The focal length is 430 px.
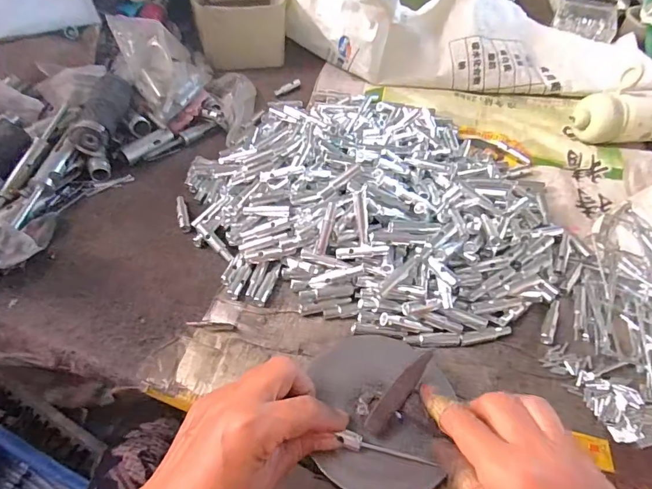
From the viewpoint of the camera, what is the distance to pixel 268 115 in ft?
1.938

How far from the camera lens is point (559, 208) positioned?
1.705 ft

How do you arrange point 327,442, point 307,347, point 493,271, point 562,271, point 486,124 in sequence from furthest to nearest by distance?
1. point 486,124
2. point 562,271
3. point 493,271
4. point 307,347
5. point 327,442

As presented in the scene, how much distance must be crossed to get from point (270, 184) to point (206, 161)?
121 mm

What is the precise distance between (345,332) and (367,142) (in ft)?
0.762

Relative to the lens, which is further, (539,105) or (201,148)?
(539,105)

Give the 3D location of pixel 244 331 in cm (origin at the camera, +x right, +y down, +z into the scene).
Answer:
(-7.4, 7.8, 38.2)

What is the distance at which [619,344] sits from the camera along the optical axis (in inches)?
15.86

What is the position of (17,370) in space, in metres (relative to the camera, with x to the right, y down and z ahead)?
(-0.487, 0.199, 0.657)

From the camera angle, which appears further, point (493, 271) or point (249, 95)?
point (249, 95)

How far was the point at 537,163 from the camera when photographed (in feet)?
1.918

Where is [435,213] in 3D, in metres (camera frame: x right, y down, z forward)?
(0.110, -0.032, 0.434)

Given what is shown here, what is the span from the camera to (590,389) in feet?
1.218

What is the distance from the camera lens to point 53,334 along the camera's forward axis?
1.177ft

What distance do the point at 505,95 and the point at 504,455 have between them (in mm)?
579

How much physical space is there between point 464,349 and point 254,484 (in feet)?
0.702

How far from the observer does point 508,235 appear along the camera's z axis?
0.441m

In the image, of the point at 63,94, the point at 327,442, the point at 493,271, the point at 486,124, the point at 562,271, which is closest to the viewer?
the point at 327,442

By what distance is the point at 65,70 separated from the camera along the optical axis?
553mm

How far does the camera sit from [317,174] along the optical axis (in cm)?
45.0

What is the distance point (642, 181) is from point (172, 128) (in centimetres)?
62.4

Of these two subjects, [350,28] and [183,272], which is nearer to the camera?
[183,272]

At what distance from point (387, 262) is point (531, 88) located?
0.469m
